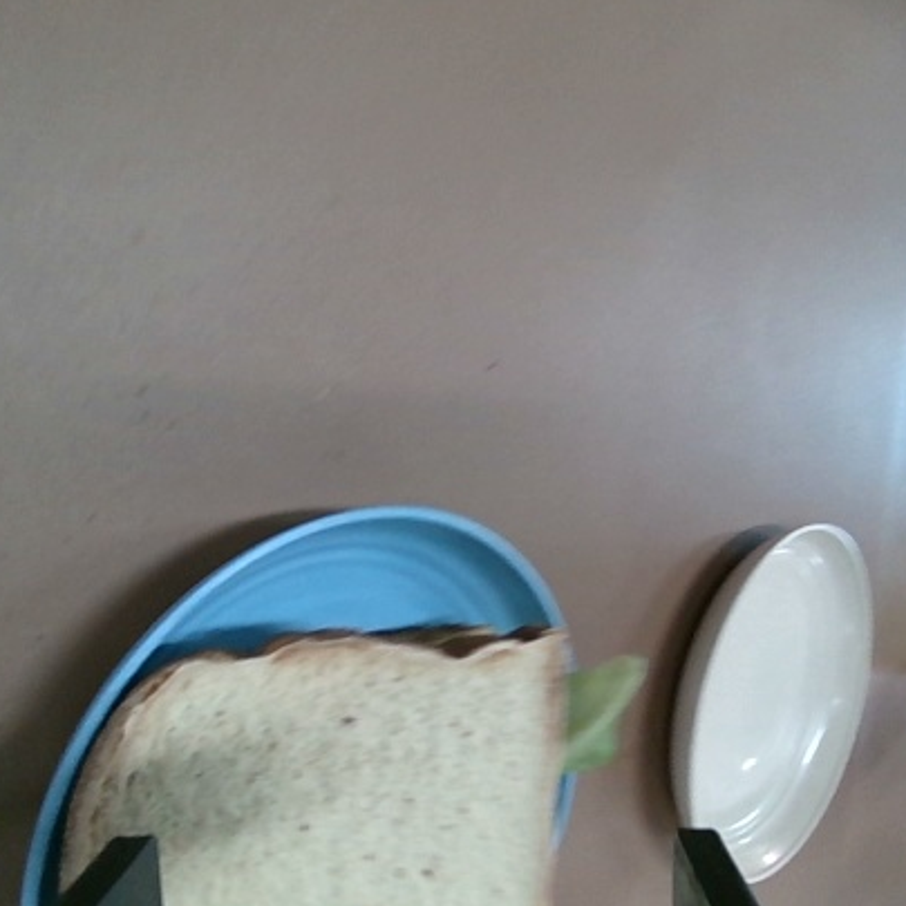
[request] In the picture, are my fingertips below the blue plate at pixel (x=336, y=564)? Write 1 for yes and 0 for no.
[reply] 1.
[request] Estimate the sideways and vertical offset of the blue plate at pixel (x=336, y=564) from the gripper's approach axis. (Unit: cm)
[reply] Left 3.3 cm, then up 4.1 cm.
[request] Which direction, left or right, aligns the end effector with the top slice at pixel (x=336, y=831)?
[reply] Left.
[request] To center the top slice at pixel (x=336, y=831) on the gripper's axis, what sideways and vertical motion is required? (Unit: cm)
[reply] Left 2.7 cm, then down 2.4 cm.
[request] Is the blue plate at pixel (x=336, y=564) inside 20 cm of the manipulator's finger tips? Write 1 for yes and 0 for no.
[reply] 1
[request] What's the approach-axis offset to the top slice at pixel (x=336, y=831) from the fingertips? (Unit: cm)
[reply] 6.1 cm.
